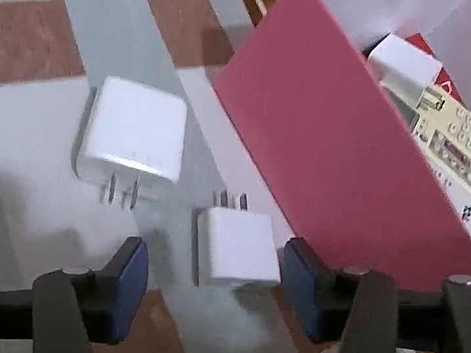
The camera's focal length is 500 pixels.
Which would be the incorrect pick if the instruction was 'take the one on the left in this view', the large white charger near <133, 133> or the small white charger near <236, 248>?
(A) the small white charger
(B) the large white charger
(A)
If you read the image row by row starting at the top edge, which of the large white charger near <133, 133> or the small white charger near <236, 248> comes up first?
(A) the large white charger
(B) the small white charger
(A)
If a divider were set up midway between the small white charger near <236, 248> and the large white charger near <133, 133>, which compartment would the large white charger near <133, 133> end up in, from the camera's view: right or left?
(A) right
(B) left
(B)
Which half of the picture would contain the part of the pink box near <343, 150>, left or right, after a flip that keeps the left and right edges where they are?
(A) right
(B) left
(A)
